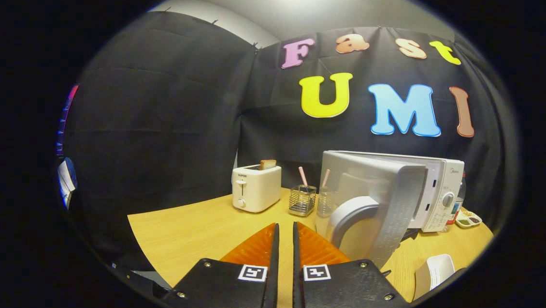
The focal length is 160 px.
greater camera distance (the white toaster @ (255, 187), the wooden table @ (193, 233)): the white toaster
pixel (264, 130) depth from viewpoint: 101.7 centimeters
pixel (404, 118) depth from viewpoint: 52.3 centimeters
